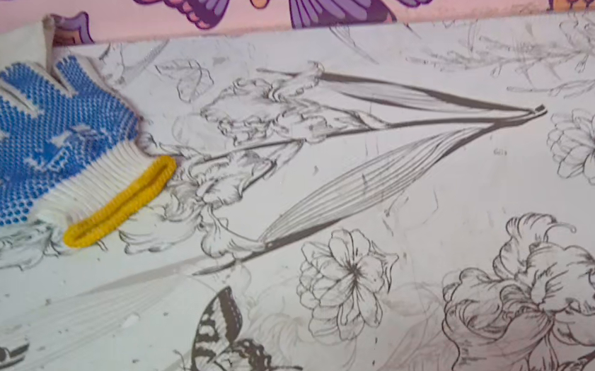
Question: In this picture, how far from the camera is the surface at (x=509, y=328) in inches? A rough figure will do. Number only.
Answer: 9

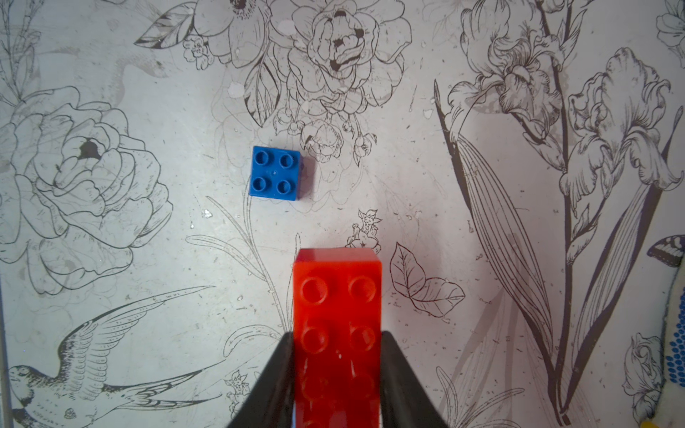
Question: In this picture, how far from the camera is the surface at (x=397, y=65) in inches? A rough figure will do. Number only.
Answer: 7

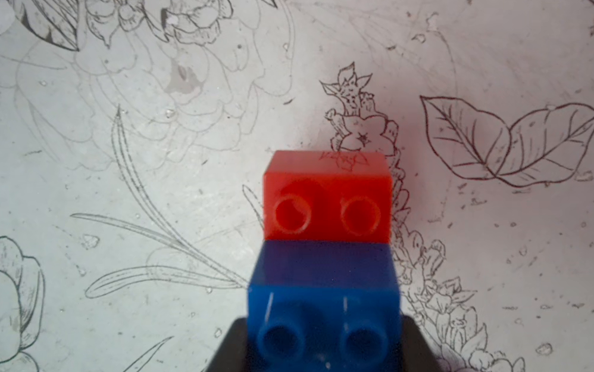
Question: In this picture, how far from the camera is the surface at (x=223, y=320) in inches? A rough figure will do. Number only.
Answer: 7

